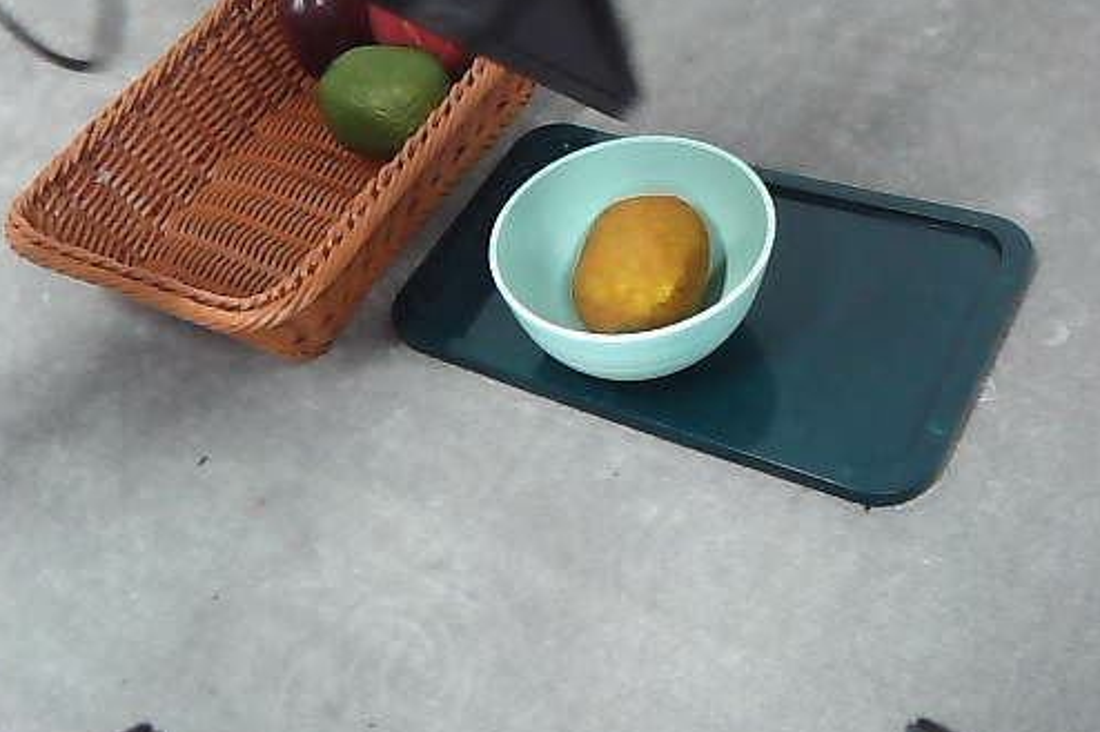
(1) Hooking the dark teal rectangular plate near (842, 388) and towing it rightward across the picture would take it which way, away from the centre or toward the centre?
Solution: away from the centre
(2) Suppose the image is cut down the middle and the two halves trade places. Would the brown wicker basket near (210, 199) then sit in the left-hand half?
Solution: no
